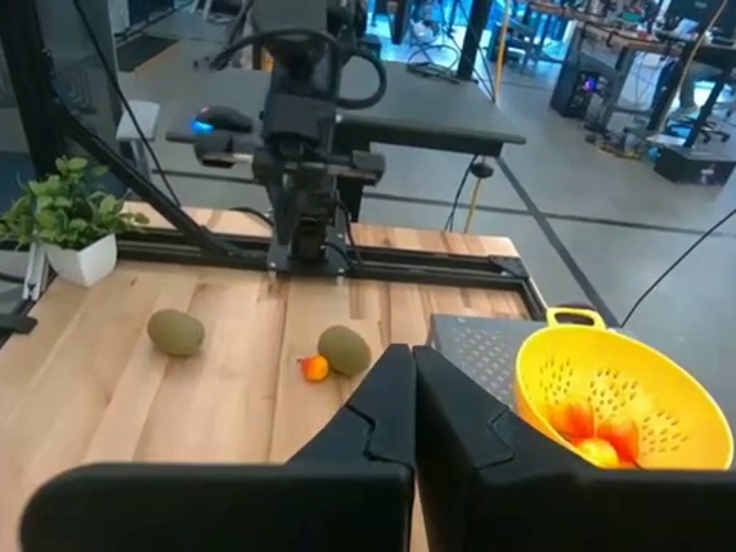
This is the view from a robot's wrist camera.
Hooking the colander at (586, 362) and towing it rightward across the picture would take it which way, toward the centre or away from the centre? away from the centre
In standard pixel coordinates, does the colander at (586, 362) have a smaller x-coordinate than the olive-brown fruit at (175, 330)? no
